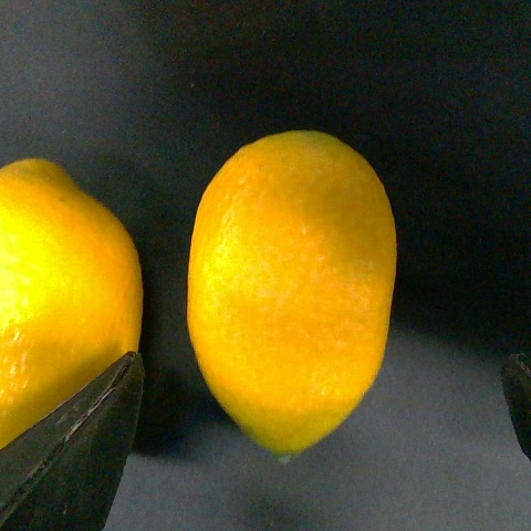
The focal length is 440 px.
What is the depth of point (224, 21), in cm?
15.4
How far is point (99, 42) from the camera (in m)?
0.15
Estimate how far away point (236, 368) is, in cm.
9.7
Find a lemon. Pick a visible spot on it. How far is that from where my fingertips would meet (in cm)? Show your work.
Where the fingertips would meet: pixel (317, 370), depth: about 10.0 cm
Lemon: pixel (292, 288), depth: about 9.4 cm
Ahead = object depth - fingertip depth = 9.4 - 10.0 = -0.6 cm
Right of the fingertips: about -0.6 cm
Down from the fingertips: about -1.9 cm
Total distance = sqrt(ahead^2 + right^2 + down^2) = sqrt((-0.6)^2 + (-0.6)^2 + (-1.9)^2) = 2.1 cm
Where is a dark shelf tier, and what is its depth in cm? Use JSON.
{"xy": [482, 133], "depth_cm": 14.5}
